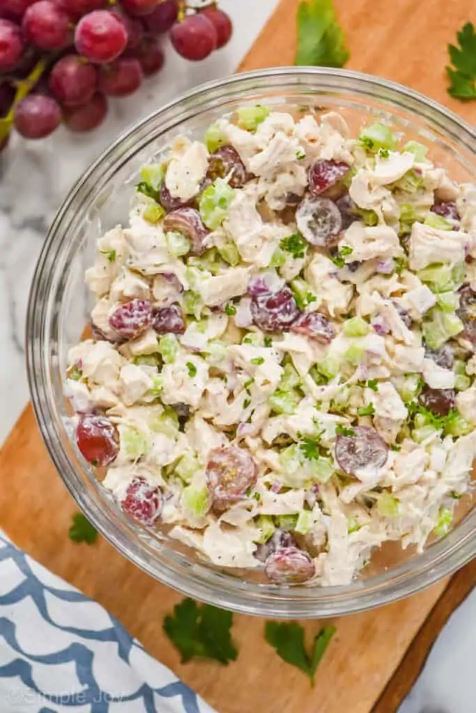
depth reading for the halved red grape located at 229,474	20 inches
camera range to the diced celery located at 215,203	21 inches
